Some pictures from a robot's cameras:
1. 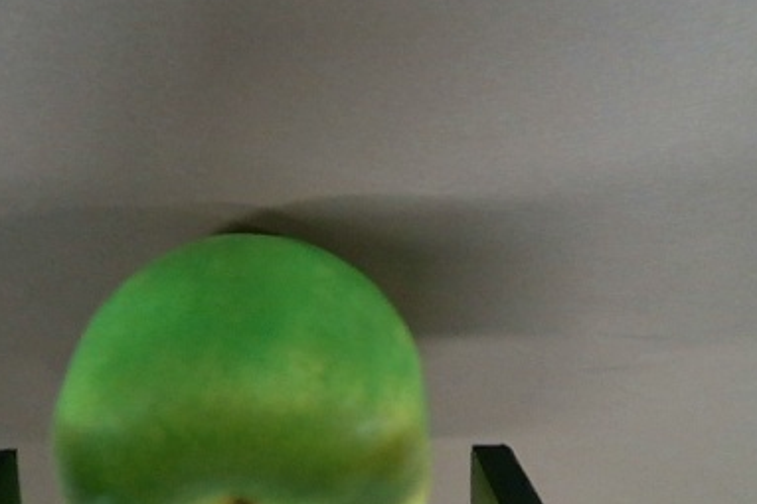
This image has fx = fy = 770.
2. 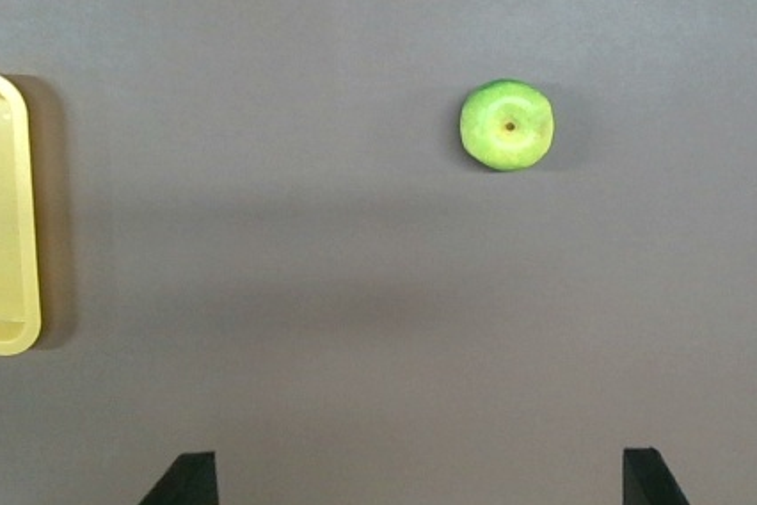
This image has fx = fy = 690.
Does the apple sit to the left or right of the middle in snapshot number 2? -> right
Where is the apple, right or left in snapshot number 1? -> left
